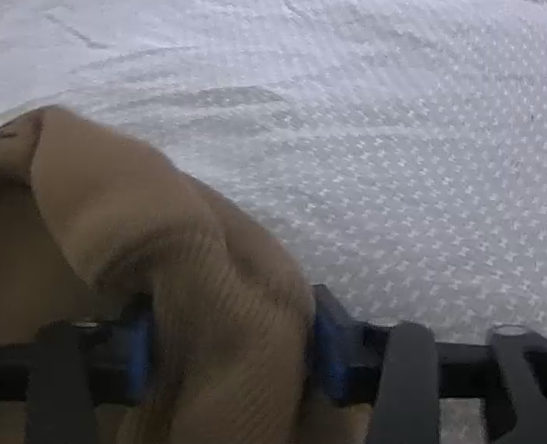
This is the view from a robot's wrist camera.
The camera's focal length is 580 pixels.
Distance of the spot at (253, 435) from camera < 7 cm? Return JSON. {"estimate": false}
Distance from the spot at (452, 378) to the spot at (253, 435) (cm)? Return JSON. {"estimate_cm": 4.0}
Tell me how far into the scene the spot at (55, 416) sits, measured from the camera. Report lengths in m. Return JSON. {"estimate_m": 0.068}
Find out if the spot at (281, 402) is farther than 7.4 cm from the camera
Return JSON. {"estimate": true}
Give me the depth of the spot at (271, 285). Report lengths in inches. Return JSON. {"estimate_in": 4.6}
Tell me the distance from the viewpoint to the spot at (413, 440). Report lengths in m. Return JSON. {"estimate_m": 0.066}
